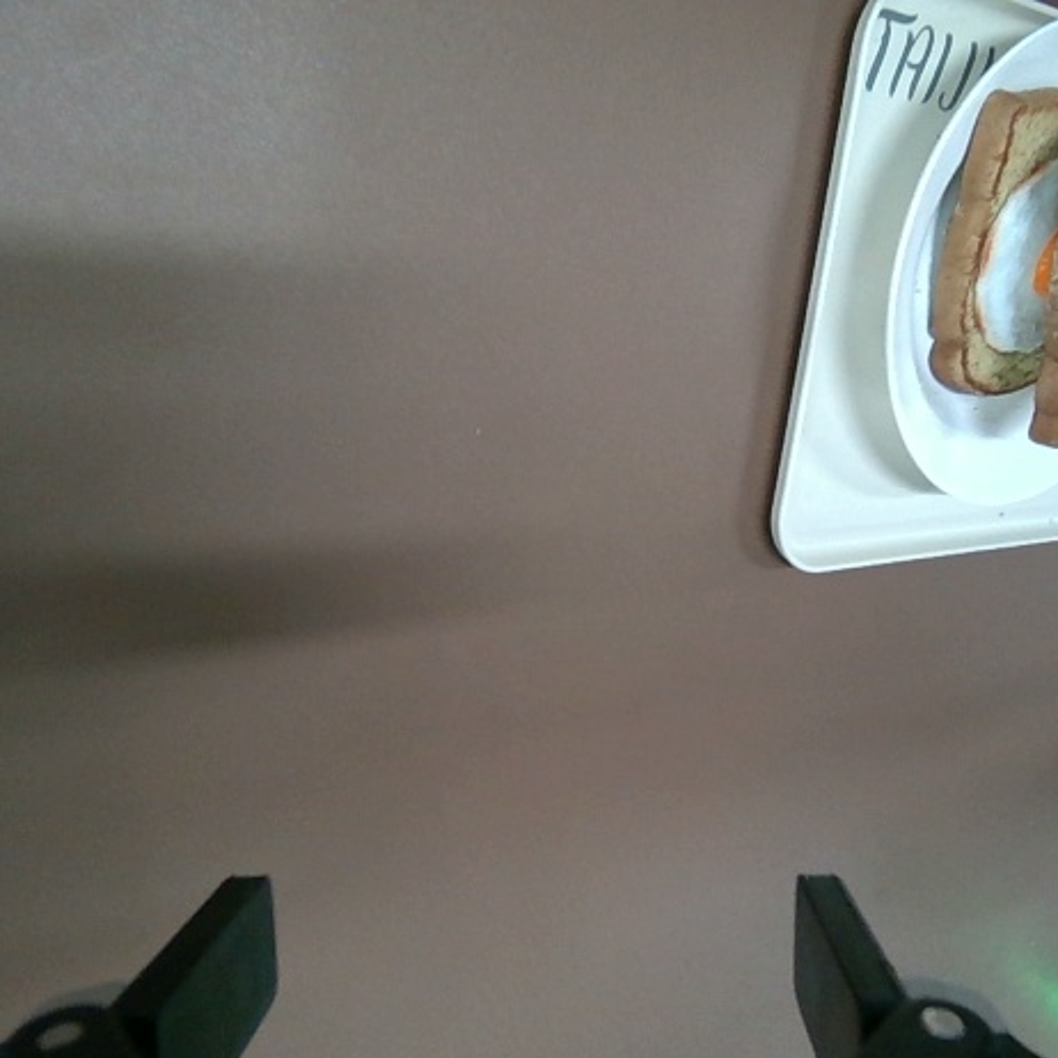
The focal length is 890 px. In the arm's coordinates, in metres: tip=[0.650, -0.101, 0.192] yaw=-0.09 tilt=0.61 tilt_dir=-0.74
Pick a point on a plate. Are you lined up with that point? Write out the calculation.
Plate: at (974, 449)
Where the gripper would land if lowered straight down: (298, 532)
Offset right in the picture ≈ 0.339 m
Offset up in the picture ≈ -0.024 m, ignoring height (the point only appears above the landing spot because of the viewpoint)
Picture right, in the arm's axes = (cos(yaw), sin(yaw)) = (cos(-0.09), sin(-0.09)) = (0.996, -0.090)
Picture up, in the arm's axes = (-sin(yaw), cos(yaw)) = (0.090, 0.996)
Move = offset right × picture right + offset up × picture up = 0.339 × (0.996, -0.090) + (-0.024) × (0.090, 0.996) = (0.335, -0.054) m
Target = tip + move = (0.650, -0.101) + (0.335, -0.054) = (0.985, -0.155) m
Distance to move = √(0.335² + (-0.054)²) = 0.339 m
Lined up (within 0.02 m)? 0.339 ≥ 0.02, so no
